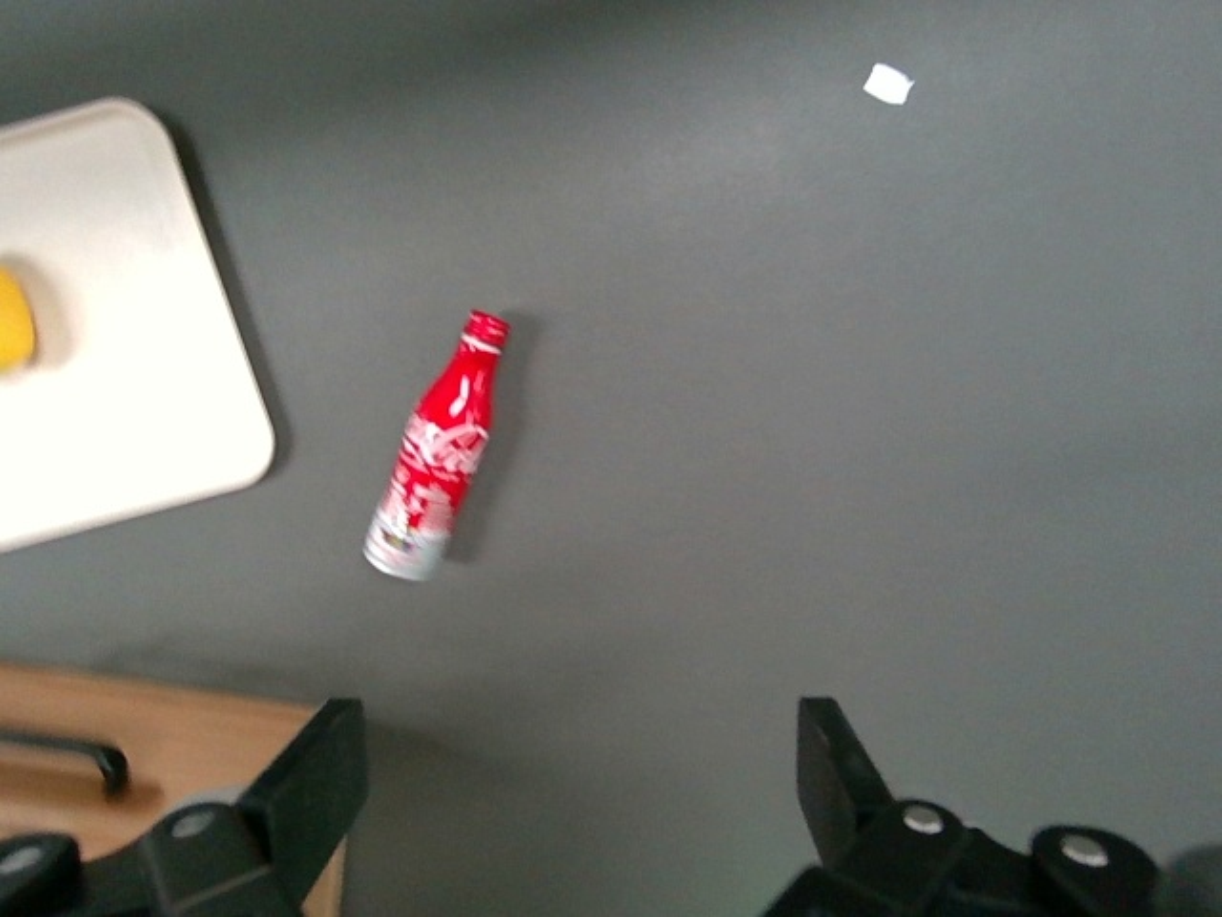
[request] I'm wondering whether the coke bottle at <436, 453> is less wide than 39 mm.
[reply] Nope.
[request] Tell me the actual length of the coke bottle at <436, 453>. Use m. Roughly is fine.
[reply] 0.19 m.
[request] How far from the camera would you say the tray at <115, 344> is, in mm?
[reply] 516 mm.
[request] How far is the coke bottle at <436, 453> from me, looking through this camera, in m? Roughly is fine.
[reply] 0.48 m.
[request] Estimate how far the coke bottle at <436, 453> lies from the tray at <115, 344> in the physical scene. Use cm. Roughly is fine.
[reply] 25 cm.
